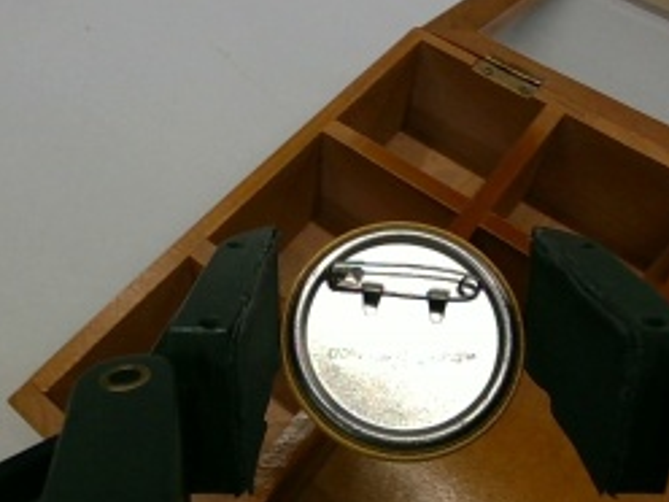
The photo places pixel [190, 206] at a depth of 24.9 cm.
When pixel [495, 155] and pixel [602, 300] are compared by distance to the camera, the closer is pixel [602, 300].
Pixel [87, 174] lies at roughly 25.7 cm from the camera.
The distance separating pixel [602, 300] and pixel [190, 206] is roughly 20.1 cm.
